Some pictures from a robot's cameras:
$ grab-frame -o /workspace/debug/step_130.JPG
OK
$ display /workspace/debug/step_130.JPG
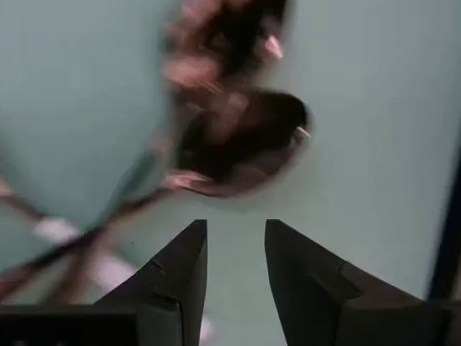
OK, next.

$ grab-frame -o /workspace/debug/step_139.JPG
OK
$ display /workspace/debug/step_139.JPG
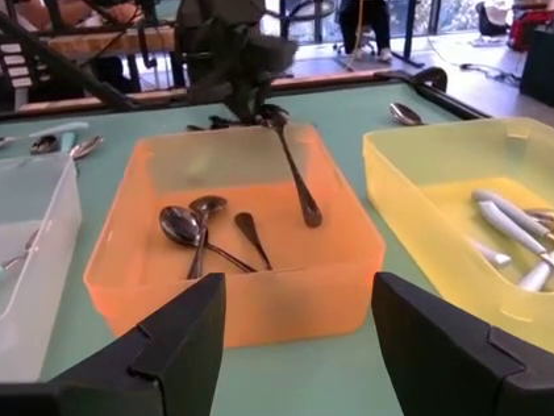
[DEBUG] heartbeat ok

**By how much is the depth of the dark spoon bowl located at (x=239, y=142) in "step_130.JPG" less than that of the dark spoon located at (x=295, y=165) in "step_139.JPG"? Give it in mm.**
289 mm.

